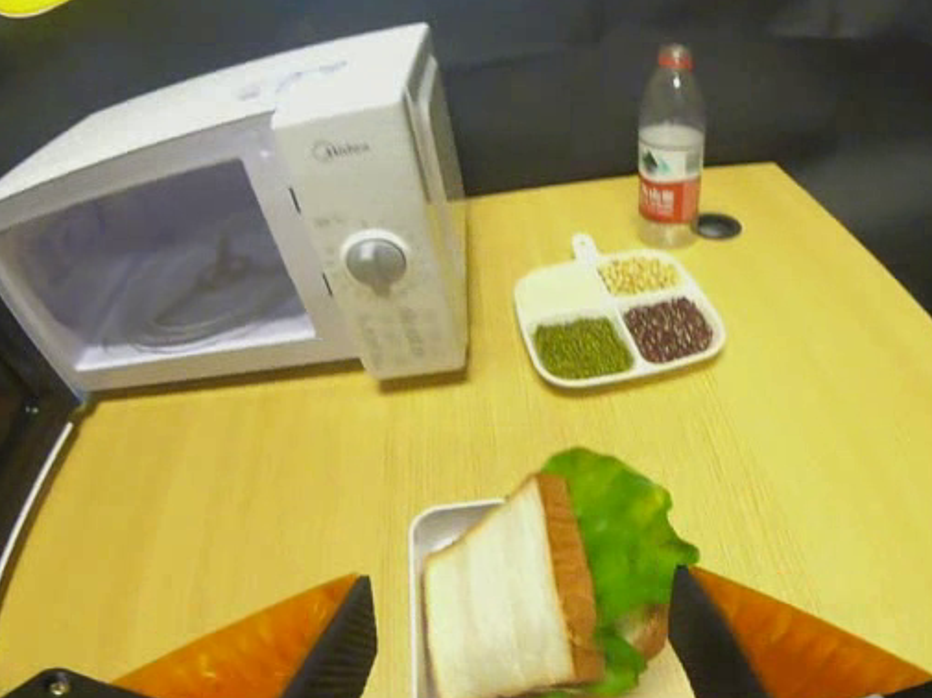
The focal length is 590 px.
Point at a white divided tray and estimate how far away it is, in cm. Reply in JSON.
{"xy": [563, 292], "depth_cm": 51.3}
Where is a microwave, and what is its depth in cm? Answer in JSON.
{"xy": [220, 237], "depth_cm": 56.5}
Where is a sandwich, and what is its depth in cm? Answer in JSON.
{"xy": [580, 615], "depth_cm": 20.9}
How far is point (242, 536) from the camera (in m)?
0.36
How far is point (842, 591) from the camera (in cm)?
27.3
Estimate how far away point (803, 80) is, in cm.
61.0
